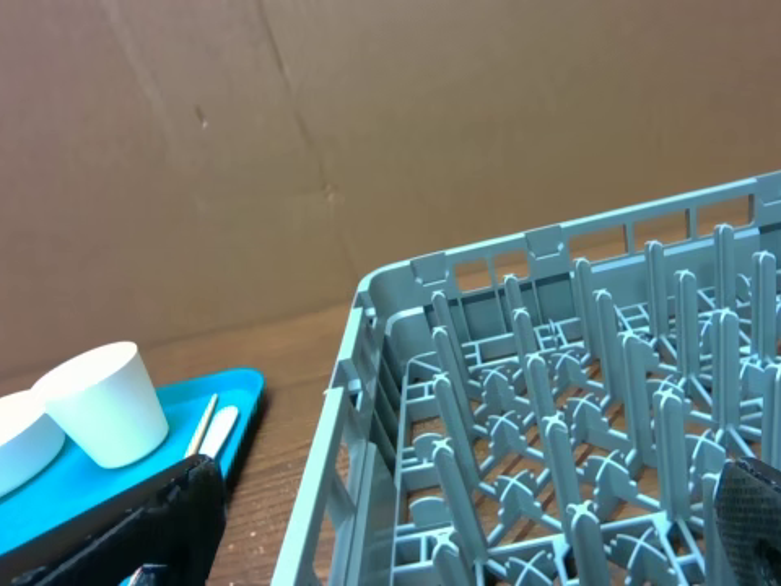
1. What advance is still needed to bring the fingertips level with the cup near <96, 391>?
253 millimetres from the fingertips.
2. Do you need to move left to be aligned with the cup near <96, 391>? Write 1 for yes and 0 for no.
1
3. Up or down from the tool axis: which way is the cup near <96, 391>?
Move down.
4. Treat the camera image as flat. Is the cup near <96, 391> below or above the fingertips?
In the camera image, the cup near <96, 391> is above the fingertips.
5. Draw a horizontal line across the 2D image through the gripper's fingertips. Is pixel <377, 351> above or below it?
In the 2D image, pixel <377, 351> is above the gripper's fingertips.
